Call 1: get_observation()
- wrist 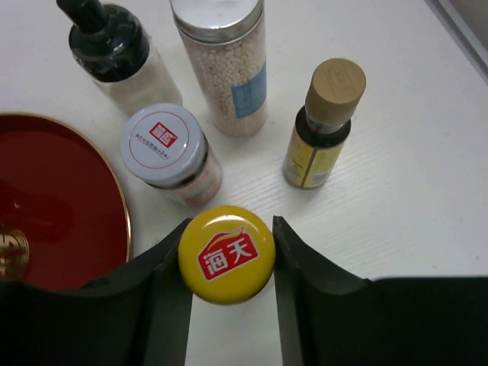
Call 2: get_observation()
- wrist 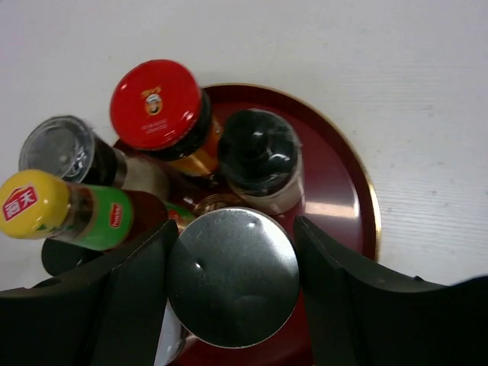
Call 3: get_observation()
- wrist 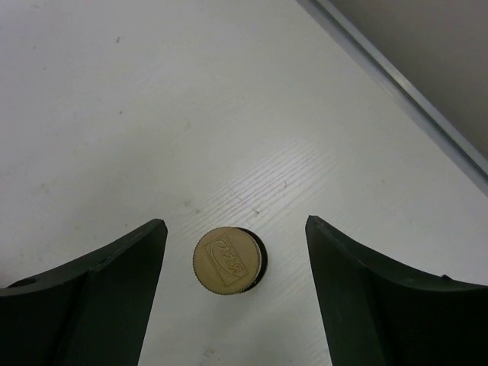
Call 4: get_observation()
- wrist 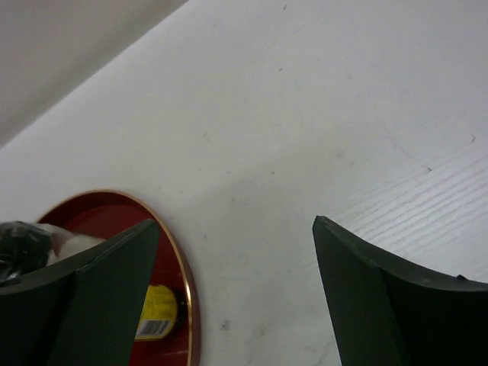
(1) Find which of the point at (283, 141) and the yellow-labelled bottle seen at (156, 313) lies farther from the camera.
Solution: the point at (283, 141)
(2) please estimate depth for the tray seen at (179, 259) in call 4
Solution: approximately 10.0 inches
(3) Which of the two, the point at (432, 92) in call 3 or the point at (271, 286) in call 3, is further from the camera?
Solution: the point at (432, 92) in call 3
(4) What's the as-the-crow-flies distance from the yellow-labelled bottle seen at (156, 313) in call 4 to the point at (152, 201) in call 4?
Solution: approximately 5.1 inches
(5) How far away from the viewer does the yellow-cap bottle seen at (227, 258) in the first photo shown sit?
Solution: approximately 4.0 inches
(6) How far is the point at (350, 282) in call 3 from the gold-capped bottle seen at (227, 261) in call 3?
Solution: approximately 2.1 inches
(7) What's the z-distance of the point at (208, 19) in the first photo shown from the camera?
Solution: approximately 6.9 inches
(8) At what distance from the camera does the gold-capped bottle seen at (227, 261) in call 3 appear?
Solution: approximately 4.9 inches
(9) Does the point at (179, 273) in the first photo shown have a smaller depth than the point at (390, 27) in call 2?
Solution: yes
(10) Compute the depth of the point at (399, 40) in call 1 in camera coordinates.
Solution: approximately 13.0 inches
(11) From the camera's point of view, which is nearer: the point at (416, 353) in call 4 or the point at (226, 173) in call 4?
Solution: the point at (416, 353) in call 4
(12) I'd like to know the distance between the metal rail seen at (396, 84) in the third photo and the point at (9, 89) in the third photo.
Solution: approximately 16.3 inches
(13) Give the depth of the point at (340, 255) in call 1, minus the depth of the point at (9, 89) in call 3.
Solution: -1.9 inches
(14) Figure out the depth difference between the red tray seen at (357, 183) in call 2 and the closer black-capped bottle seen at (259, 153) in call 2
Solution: approximately 3.8 inches
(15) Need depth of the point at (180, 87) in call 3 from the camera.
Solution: approximately 12.4 inches
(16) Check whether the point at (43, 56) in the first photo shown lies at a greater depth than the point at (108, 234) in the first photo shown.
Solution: yes
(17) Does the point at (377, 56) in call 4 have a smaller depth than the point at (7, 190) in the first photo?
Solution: yes
